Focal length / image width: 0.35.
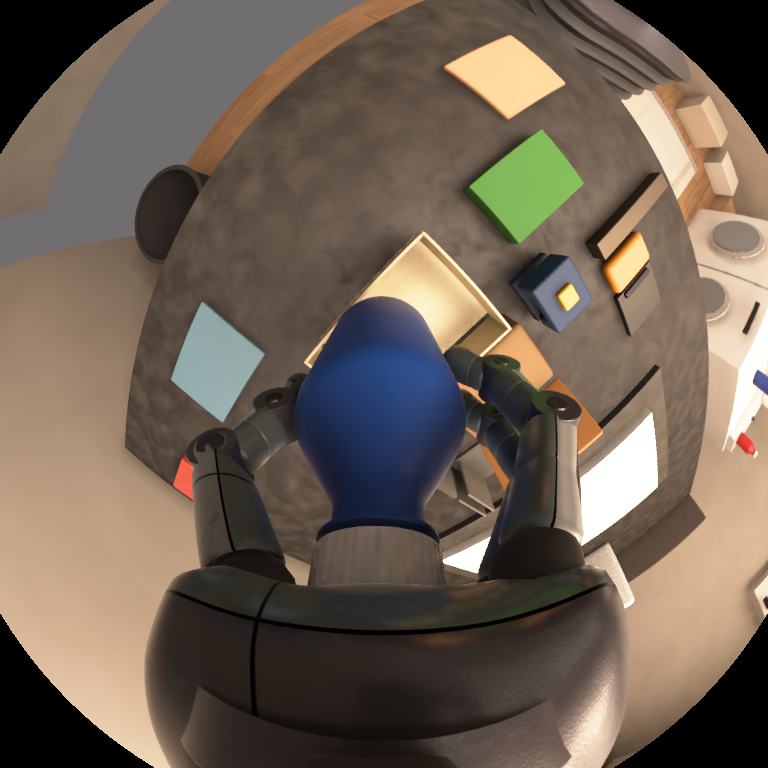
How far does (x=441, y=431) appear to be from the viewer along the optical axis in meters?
0.081

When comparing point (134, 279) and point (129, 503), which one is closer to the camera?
point (129, 503)

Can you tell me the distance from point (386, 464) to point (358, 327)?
63 mm

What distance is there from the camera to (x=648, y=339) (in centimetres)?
29.8

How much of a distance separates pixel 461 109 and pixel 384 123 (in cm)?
9.0

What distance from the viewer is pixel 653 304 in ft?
0.848

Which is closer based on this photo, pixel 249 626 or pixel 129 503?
pixel 249 626

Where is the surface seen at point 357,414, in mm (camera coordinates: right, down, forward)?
(-8, 9, 76)

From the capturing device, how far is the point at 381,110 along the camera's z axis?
7.23 inches

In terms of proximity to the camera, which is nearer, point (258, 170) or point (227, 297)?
point (258, 170)

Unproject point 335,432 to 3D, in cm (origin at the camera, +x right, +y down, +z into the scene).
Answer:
(-1.4, 1.4, 7.6)

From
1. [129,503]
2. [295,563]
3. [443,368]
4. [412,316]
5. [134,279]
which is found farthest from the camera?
[134,279]

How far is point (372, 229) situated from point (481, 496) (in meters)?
0.382

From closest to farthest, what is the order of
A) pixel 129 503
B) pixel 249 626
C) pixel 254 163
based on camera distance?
pixel 249 626
pixel 254 163
pixel 129 503

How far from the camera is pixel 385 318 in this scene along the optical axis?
0.395 feet

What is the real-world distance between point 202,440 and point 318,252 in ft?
0.823

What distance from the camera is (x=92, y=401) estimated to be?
403 millimetres

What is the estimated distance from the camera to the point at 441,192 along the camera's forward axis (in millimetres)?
233

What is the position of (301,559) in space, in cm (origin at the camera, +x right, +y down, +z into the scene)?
(-22.5, 47.9, 60.4)

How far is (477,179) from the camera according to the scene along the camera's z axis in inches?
7.95

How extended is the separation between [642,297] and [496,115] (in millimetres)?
323

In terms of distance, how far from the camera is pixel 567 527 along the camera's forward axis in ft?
0.120

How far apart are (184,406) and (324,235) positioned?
1.161ft
